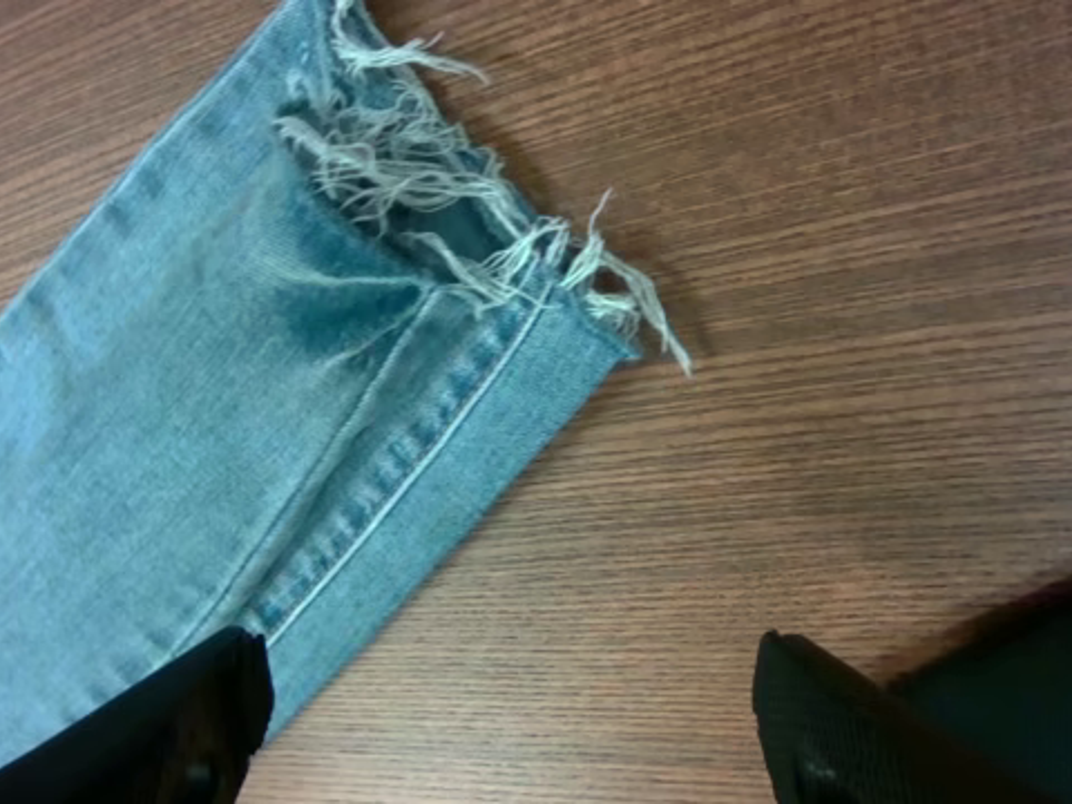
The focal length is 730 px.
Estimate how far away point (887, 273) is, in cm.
14.9
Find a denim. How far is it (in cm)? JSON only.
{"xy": [311, 333], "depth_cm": 19.8}
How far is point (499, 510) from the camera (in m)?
0.186
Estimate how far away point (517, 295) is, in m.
0.176
